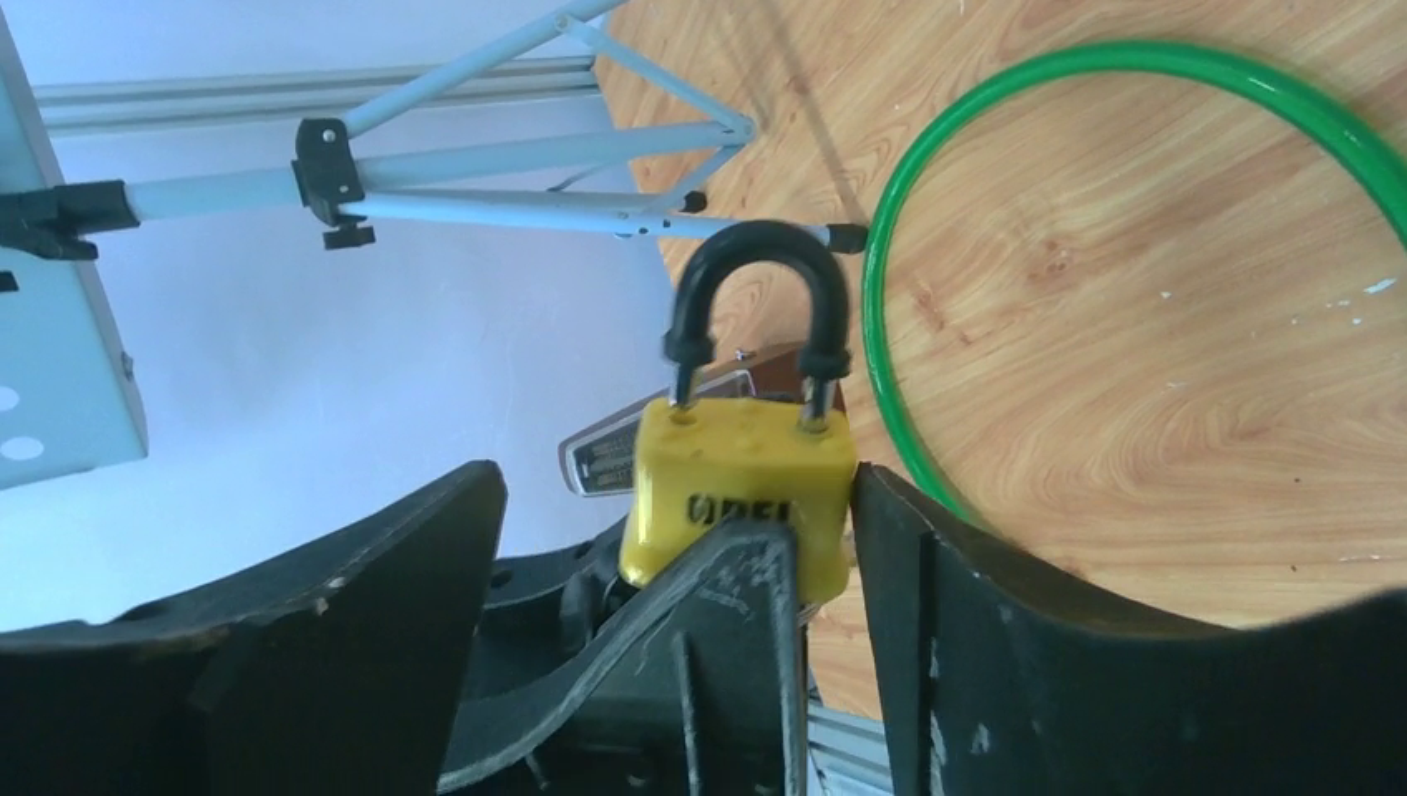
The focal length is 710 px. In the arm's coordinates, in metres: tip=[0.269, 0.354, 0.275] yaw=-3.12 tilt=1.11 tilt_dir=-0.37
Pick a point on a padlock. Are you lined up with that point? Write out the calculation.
Padlock: pixel (740, 456)
Spot straight below the gripper: (1325, 268)
Error right in the picture ~ 0.014 m, ignoring height (the point only appears left of the landing spot because of the viewpoint)
Error up in the picture ~ 0.012 m, ignoring height (the point only appears below the landing spot because of the viewpoint)
Picture right, in the arm's axes = (cos(yaw), sin(yaw)) = (cos(-3.12), sin(-3.12)) = (-1.000, -0.022)
Picture up, in the arm's axes = (-sin(yaw), cos(yaw)) = (0.022, -1.000)
Move = error right * picture right + error up * picture up = 0.014 * (-1.000, -0.022) + 0.012 * (0.022, -1.000) = (-0.014, -0.012) m
Target = tip + move = (0.269, 0.354) + (-0.014, -0.012) = (0.255, 0.342) m
Distance to move = sqrt((-0.014)**2 + (-0.012)**2) = 0.018 m
Lined up (within 0.02 m)? 0.018 < 0.02, so yes
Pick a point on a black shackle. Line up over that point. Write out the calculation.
Black shackle: pixel (754, 241)
Spot straight below the gripper: (1325, 268)
Error right in the picture ~ 0.005 m, ignoring height (the point only appears left of the landing spot because of the viewpoint)
Error up in the picture ~ 0.050 m
Picture right, in the arm's axes = (cos(yaw), sin(yaw)) = (cos(-3.12), sin(-3.12)) = (-1.000, -0.022)
Picture up, in the arm's axes = (-sin(yaw), cos(yaw)) = (0.022, -1.000)
Move = error right * picture right + error up * picture up = 0.005 * (-1.000, -0.022) + 0.050 * (0.022, -1.000) = (-0.004, -0.050) m
Target = tip + move = (0.269, 0.354) + (-0.004, -0.050) = (0.265, 0.304) m
Distance to move = sqrt((-0.004)**2 + (-0.050)**2) = 0.050 m
Lined up to begin with (within 0.02 m)? 0.050 >= 0.02, so no
